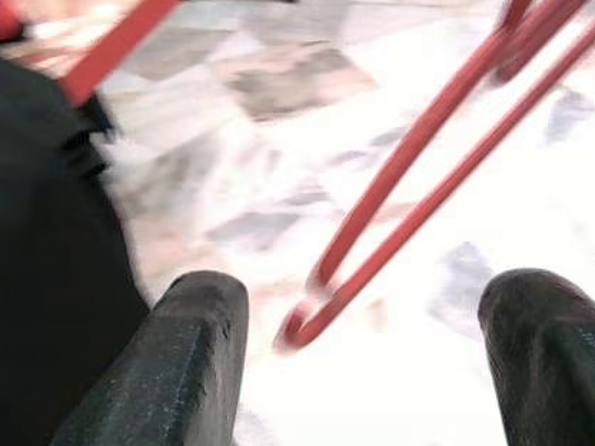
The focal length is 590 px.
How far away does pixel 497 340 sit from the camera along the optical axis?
3.60 inches

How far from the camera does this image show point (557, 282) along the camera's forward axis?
88 millimetres

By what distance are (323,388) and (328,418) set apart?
5.2 centimetres

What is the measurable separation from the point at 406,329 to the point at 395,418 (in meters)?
0.160

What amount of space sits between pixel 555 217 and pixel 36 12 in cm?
94.9

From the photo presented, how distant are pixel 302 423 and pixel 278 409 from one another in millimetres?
49

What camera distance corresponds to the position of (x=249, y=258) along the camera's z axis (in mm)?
1149

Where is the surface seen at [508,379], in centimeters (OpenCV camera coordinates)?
(3.2, 2.4, 8.6)

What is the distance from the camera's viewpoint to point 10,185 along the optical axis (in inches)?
8.77

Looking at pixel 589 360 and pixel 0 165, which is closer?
pixel 589 360

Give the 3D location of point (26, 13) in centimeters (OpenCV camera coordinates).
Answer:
(-16.5, -12.7, 36.9)

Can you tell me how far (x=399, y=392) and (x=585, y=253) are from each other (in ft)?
1.376

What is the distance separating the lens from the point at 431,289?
1.012 m

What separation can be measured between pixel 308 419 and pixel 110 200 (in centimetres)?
69.7

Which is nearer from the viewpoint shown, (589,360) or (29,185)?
(589,360)

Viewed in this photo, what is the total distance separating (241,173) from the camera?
4.344 feet

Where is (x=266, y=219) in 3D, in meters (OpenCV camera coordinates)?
(-0.062, -0.006, 1.213)

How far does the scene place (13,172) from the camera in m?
0.227

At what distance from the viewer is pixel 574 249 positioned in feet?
3.297

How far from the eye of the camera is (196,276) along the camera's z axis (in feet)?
0.320
